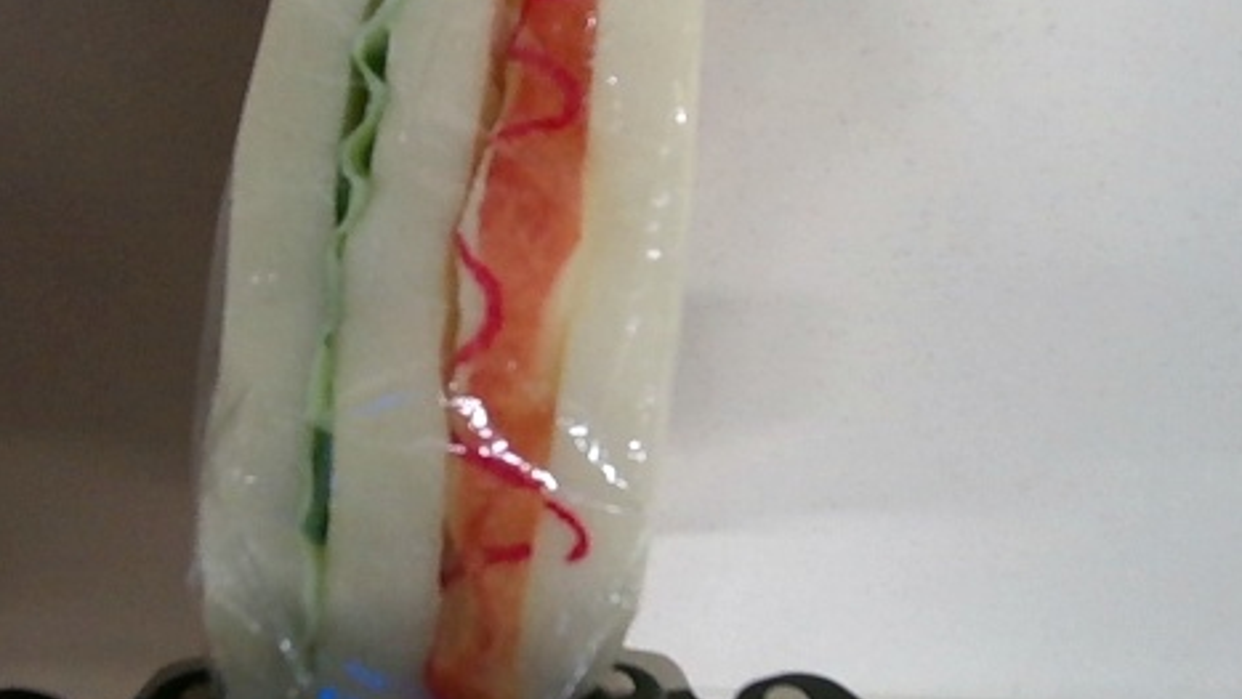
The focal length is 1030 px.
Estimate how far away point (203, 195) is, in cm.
18.9
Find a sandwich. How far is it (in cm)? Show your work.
Position in the image: (453, 224)
Opposite edges: (215, 324), (671, 363)
Apparent size = sqrt((671 - 215)**2 + (363 - 324)**2) = 458 px
Physical size ~ 4.9 cm
Distance = focal length * physical size / apparent size = 1030 * 4.9 / 458 = 11.0 cm
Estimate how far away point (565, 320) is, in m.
0.108
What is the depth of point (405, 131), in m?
0.113
